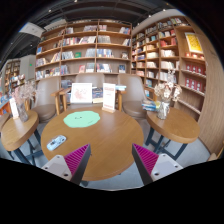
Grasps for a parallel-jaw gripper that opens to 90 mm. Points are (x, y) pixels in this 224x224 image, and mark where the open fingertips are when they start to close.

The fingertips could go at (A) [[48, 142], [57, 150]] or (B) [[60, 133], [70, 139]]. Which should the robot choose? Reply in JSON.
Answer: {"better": "A", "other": "slips"}

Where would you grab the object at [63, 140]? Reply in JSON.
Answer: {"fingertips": [[49, 140], [60, 148]]}

